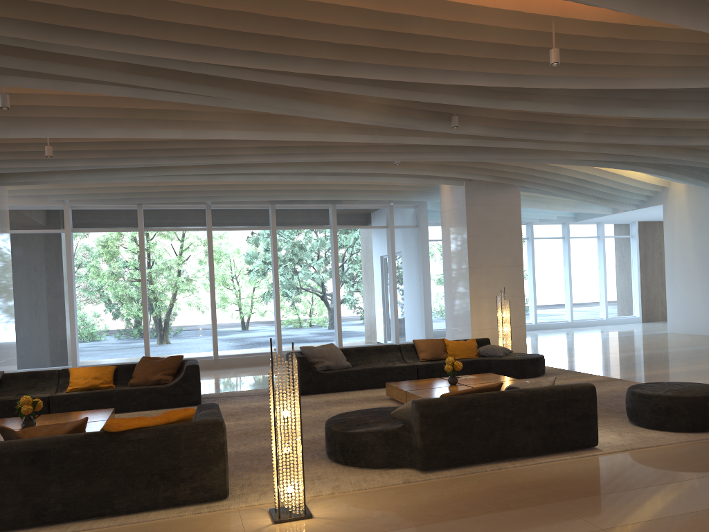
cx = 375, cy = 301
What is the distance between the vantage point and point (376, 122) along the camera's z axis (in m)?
7.49

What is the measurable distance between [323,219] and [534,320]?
8976 mm

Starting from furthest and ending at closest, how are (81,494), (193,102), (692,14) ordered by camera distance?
(193,102), (692,14), (81,494)

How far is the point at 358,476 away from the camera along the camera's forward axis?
4843 millimetres

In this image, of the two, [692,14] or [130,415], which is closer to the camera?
[692,14]

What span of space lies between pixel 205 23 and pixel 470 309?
8.38 m

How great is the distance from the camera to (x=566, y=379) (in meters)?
9.26

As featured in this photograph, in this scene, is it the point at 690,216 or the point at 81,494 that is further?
the point at 690,216

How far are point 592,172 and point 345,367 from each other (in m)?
7.59

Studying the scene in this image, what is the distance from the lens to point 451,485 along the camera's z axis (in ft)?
15.0

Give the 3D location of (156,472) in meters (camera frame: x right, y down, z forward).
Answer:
(-1.52, 1.19, 4.25)

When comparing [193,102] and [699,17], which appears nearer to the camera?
[699,17]

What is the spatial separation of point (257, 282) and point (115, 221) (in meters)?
3.17

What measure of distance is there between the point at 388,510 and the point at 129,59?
421 centimetres

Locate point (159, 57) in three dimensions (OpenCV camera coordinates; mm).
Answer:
(-1797, -2031, 5105)

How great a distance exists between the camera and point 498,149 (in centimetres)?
965

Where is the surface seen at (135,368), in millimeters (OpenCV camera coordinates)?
(-3449, 966, 8808)

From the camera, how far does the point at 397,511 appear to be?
4085 millimetres

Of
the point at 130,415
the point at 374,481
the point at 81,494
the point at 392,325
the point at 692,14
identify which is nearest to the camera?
the point at 81,494

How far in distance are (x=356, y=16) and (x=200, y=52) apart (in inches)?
53.9

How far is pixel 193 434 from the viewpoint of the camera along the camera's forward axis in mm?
4330

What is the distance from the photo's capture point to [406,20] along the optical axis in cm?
544

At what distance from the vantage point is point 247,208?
44.3 feet
